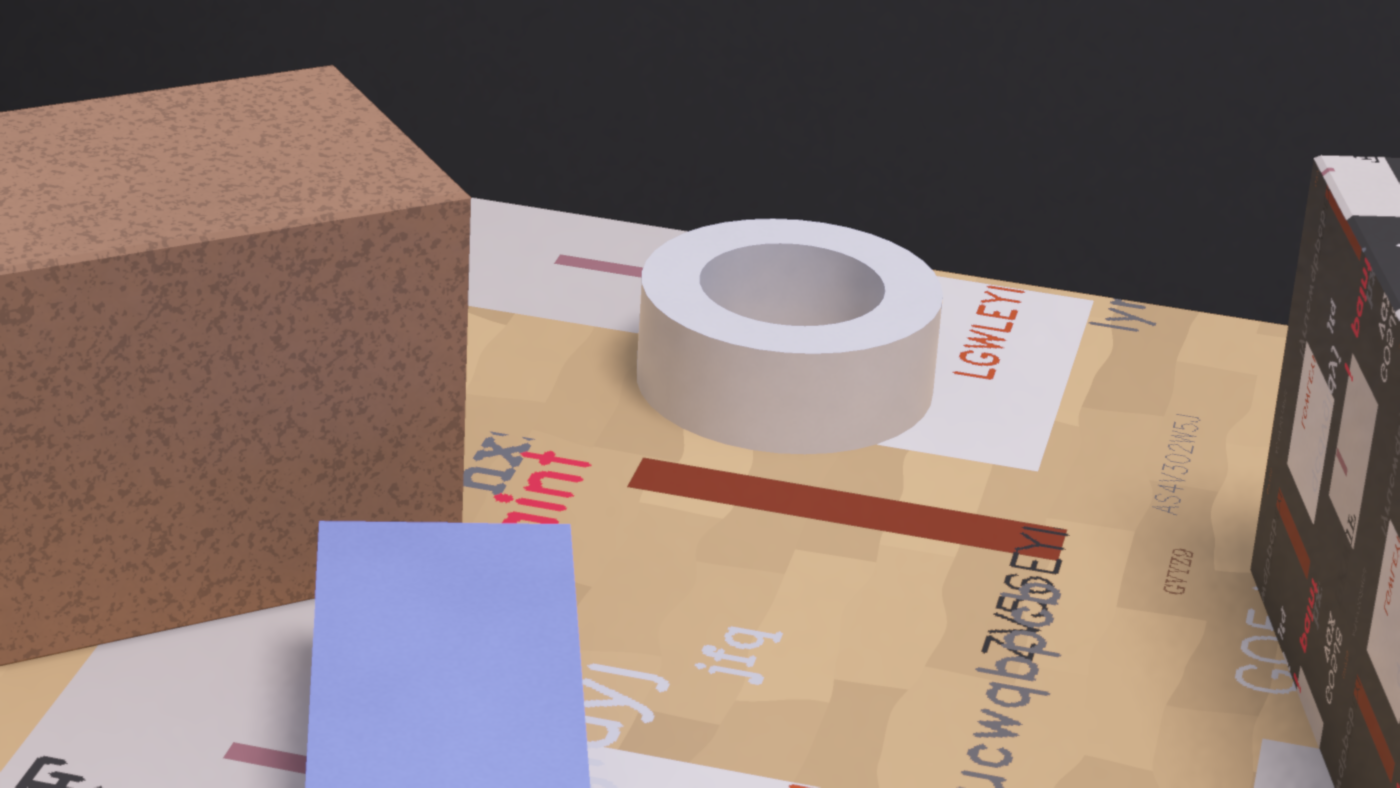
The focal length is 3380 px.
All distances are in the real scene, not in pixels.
[request] Please give distance of point <237, 170> from point <514, 636>. Tell me briefly.
[reply] Roughly 3.4 inches in a straight line.
[request] Please give distance of point <1169, 636> from point <487, 784>. Tell me briefly.
[reply] Roughly 5.2 inches in a straight line.
[request] Please give distance of point <878, 354> from point <68, 73>. Tell me briefly.
[reply] Roughly 15.9 inches in a straight line.
[request] Check whether the distance from the camera to point <1169, 636> exceeds 12 inches. Reply YES or NO.
[reply] YES
[request] Can you tell if point <315, 454> is closer to the camera than point <68, 73>? Reply YES or NO.
[reply] YES
[request] Is point <237, 170> less than 35 inches out from the lens? Reply YES or NO.
[reply] YES
